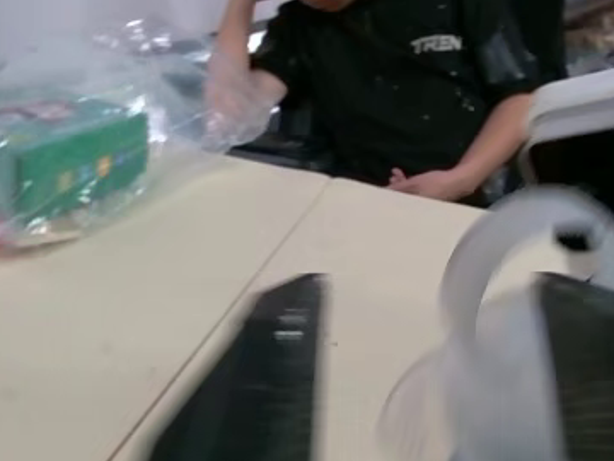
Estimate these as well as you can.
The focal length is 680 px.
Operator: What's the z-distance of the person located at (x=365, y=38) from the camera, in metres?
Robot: Roughly 1.076 metres.
